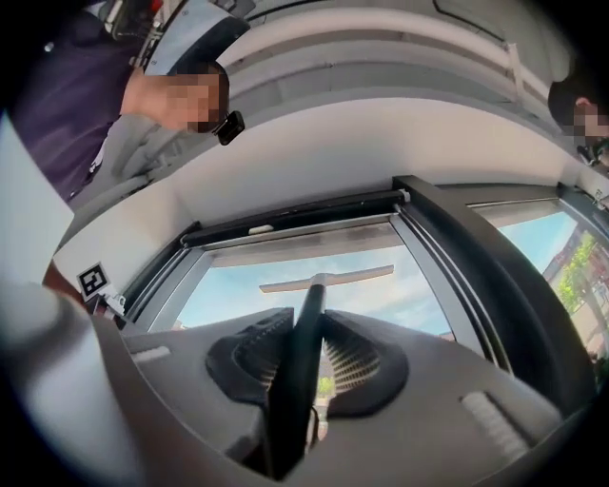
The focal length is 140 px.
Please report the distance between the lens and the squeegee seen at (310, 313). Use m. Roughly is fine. 0.11 metres
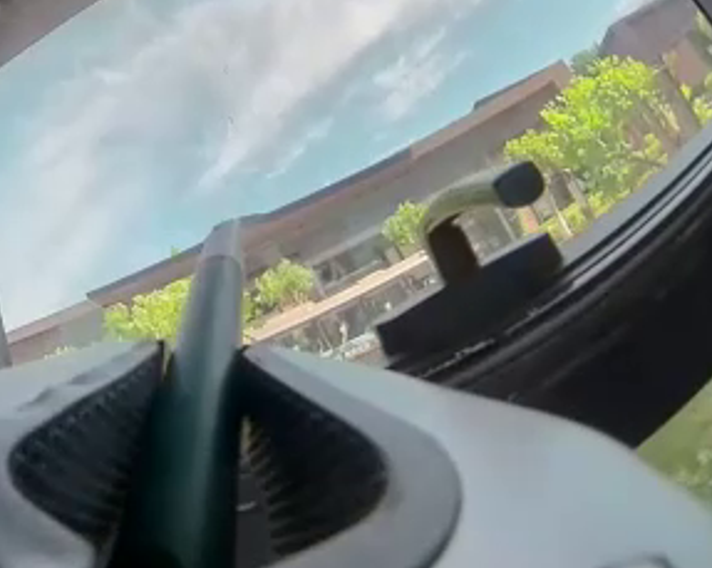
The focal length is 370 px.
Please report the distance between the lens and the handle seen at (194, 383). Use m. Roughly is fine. 0.10 metres
